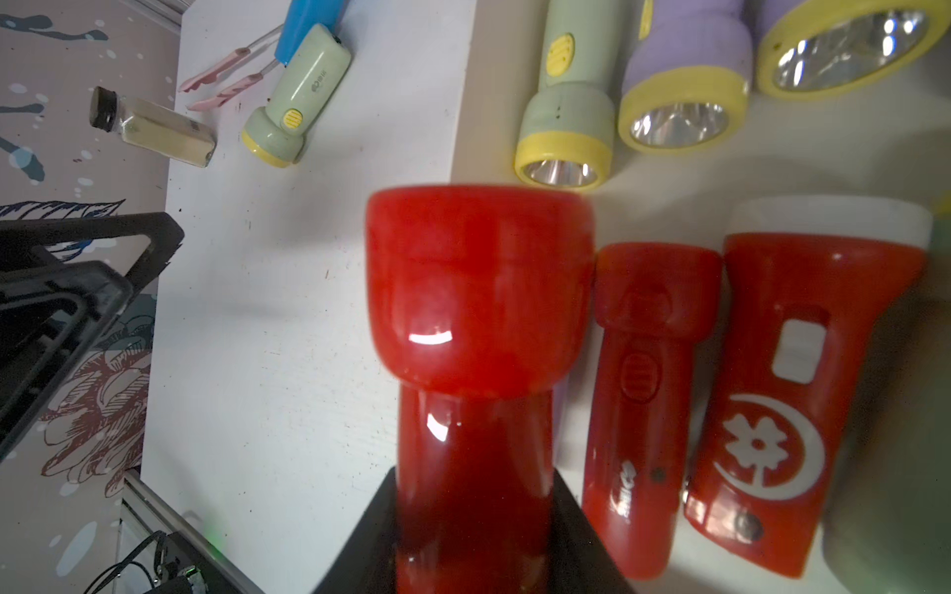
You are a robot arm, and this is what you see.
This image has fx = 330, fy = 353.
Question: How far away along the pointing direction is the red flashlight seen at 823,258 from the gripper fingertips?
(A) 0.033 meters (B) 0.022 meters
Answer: (A)

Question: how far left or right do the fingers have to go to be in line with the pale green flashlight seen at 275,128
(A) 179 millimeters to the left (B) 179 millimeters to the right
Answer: (A)

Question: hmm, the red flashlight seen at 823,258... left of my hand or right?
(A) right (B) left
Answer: (A)

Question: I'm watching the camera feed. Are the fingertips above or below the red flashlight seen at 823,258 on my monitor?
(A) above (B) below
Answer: (B)

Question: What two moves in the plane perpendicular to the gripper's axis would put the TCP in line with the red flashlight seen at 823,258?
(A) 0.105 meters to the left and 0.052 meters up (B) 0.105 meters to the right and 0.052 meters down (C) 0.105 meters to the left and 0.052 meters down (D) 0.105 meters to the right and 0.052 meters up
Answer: (D)

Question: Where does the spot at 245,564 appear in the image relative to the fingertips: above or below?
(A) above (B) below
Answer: (B)

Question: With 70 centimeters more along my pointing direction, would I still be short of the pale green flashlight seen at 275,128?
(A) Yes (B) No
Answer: (B)

